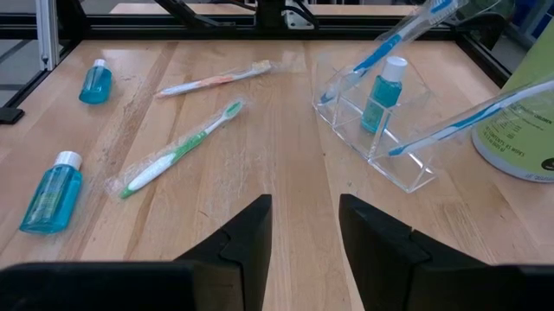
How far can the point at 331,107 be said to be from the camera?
39.7cm

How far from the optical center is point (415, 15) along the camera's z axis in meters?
0.290

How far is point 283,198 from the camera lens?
294mm

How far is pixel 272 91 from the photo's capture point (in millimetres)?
423

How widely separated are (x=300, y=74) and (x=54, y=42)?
0.414 m

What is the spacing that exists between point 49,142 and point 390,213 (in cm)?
40.8

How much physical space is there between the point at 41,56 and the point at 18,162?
0.769 feet

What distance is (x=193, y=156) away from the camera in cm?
33.1

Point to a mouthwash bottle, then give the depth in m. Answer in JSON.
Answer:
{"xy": [382, 93], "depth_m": 0.310}

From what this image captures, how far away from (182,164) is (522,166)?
37.6 cm

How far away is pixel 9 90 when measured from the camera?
413 mm

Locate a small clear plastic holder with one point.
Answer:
[373,130]

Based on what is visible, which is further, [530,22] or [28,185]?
[530,22]

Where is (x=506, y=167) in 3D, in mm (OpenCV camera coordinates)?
(257, 12, 312)

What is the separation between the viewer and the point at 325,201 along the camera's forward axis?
29.1 centimetres

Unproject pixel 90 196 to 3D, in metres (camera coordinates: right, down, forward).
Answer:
(-0.197, 0.042, 0.290)

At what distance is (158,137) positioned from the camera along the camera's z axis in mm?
351

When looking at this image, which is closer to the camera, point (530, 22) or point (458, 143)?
point (458, 143)

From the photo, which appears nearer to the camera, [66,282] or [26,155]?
[66,282]
